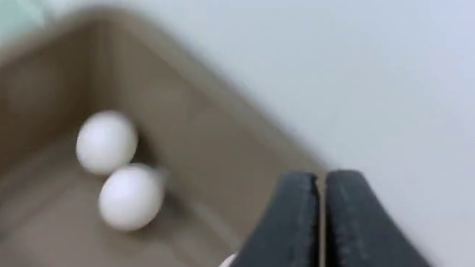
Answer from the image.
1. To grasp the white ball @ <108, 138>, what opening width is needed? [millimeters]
roughly 38 millimeters
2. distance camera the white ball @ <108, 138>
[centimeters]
Its depth is about 40 centimeters.
